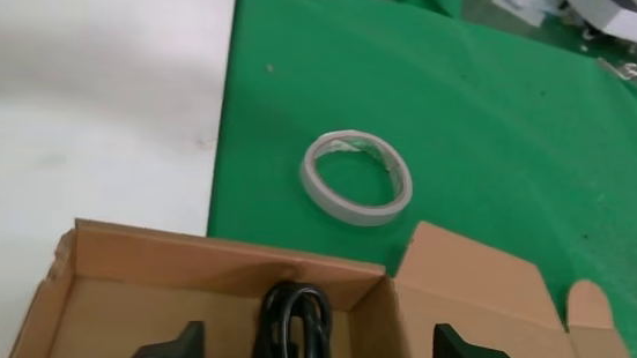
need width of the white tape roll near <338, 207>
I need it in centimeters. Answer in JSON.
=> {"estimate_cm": 8.8}
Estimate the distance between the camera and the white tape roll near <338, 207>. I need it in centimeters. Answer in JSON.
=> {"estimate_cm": 34.3}
